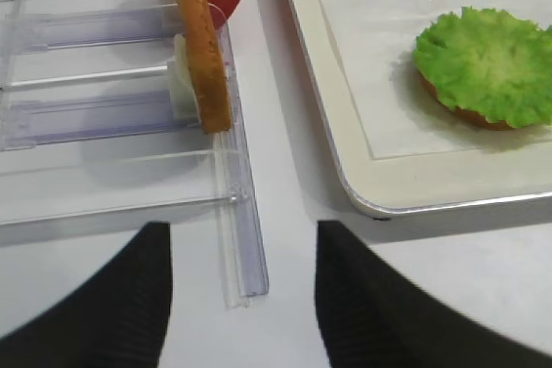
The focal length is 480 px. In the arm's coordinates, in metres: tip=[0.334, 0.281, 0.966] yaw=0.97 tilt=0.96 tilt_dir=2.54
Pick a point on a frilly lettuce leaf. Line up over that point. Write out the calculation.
Frilly lettuce leaf: pixel (486, 59)
Where the gripper would land: (239, 367)
Error right in the picture ≈ 0.182 m
Error up in the picture ≈ 0.202 m
Picture right, in the arm's axes = (cos(yaw), sin(yaw)) = (cos(0.97), sin(0.97)) = (0.565, 0.825)
Picture up, in the arm's axes = (-sin(yaw), cos(yaw)) = (-0.825, 0.565)
Move = error right × picture right + error up × picture up = 0.182 × (0.565, 0.825) + 0.202 × (-0.825, 0.565) = (-0.064, 0.264) m
New position = tip + move = (0.334, 0.281) + (-0.064, 0.264) = (0.270, 0.545) m
Distance to move = √((-0.064)² + 0.264²) = 0.272 m
Lined up to begin with (within 0.02 m)? 0.272 ≥ 0.02, so no
